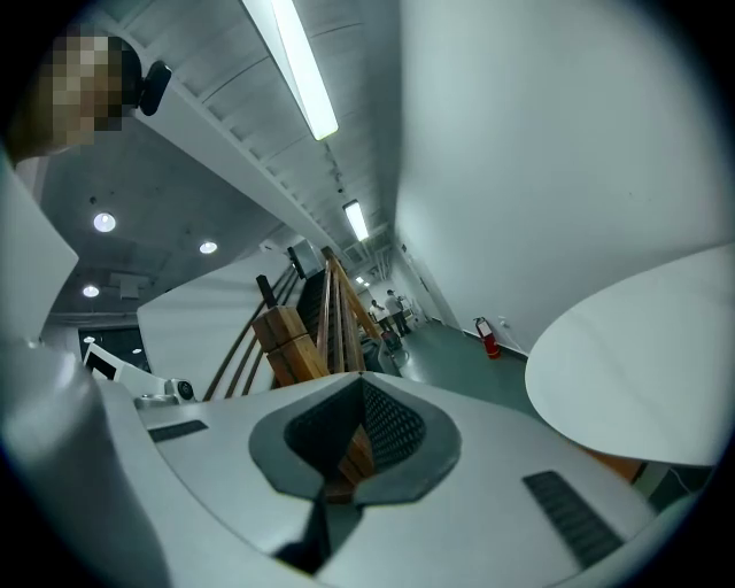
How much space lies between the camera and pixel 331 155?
4.853 feet

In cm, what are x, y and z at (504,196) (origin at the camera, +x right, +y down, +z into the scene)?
(71.2, -49.2, 68.3)

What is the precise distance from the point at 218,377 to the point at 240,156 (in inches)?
80.40

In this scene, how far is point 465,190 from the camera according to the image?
0.935 meters

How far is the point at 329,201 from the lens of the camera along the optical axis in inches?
85.42

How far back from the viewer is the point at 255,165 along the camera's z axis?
3.301 ft

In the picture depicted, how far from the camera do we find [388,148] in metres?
1.475

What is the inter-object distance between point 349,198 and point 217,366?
272.7cm

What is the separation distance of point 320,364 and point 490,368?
1649 millimetres

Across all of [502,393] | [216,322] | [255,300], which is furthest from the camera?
[255,300]

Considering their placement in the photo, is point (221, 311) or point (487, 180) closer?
point (487, 180)

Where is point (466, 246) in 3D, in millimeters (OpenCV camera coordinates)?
(839, -385, 1302)

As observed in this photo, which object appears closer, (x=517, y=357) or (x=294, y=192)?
(x=517, y=357)

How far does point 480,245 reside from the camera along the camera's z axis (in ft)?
3.651

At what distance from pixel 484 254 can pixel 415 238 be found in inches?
55.66

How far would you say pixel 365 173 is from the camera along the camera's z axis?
2001mm

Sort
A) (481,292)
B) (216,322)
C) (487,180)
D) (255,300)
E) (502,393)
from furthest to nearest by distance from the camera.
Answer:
(255,300), (216,322), (481,292), (502,393), (487,180)

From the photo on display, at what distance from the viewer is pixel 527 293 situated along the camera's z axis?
858mm

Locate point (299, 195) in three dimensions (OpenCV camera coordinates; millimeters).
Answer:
(-786, -1132, 1799)

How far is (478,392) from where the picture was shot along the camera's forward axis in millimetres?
1267

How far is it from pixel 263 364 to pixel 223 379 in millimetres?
681

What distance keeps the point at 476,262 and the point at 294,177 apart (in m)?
1.914

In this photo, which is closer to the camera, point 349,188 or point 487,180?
point 487,180
